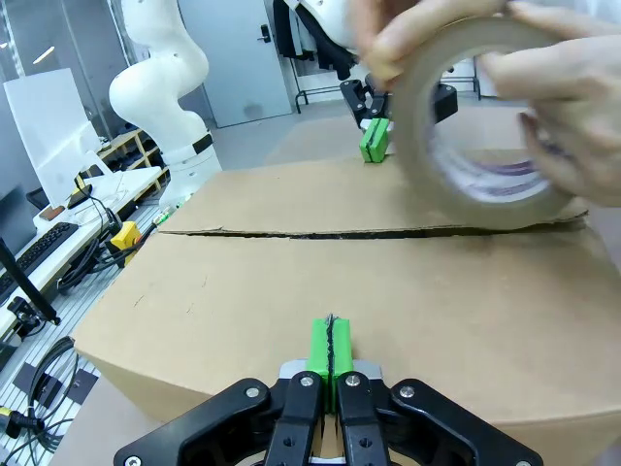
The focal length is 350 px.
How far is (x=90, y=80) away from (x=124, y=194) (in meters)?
2.486

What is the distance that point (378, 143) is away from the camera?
29.3 cm

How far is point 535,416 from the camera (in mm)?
108

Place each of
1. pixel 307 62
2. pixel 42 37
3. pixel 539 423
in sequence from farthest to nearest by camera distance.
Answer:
pixel 307 62
pixel 42 37
pixel 539 423

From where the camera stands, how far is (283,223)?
264mm

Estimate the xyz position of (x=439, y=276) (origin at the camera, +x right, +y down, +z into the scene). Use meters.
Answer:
(0.070, 0.018, 0.185)

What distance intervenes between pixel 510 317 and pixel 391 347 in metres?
0.060

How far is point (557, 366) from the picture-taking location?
120 millimetres

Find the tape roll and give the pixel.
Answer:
(475,145)

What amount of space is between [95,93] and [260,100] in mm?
1952

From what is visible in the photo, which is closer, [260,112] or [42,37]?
[42,37]

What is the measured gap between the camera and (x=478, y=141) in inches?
21.06

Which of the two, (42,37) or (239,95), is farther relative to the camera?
(239,95)

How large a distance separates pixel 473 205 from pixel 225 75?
14.003 ft

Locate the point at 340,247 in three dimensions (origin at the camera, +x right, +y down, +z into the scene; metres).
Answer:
(0.018, 0.003, 0.226)

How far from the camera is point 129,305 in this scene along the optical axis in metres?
0.223

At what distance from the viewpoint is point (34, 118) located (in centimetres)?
67.3

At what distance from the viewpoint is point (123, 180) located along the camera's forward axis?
1.030 meters
